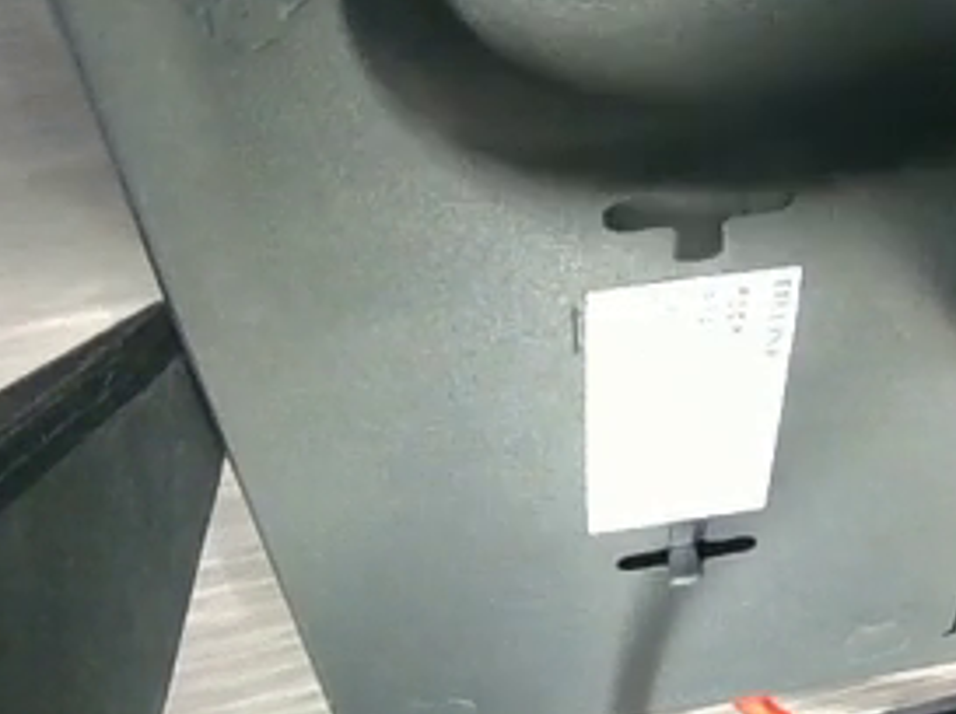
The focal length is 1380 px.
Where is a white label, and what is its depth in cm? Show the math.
Pixel: (688, 358)
Edge pixels: (587, 403), (783, 399)
Size in the image = √((783 − 587)² + (403 − 399)²) = 196 px
Physical size ≈ 2.2 cm
Distance from the camera = focal length × physical size ÷ size in the image = 1380 × 2.2 ÷ 196 = 15.5 cm
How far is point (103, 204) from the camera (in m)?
0.145
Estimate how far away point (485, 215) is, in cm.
12.2
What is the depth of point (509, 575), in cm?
16.6
